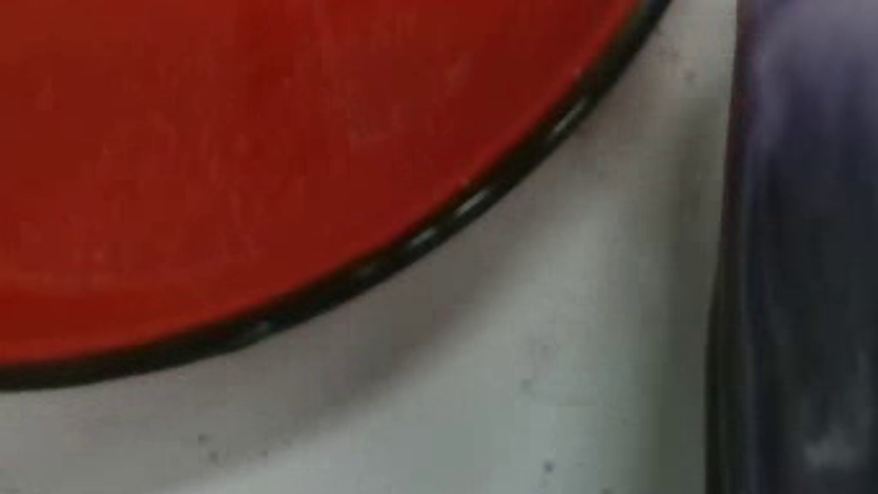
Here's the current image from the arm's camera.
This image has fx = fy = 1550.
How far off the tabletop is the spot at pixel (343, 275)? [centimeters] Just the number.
3.6
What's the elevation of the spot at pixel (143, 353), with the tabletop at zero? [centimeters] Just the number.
3.7
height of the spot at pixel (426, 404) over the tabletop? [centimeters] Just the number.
0.0
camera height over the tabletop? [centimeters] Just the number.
25.1
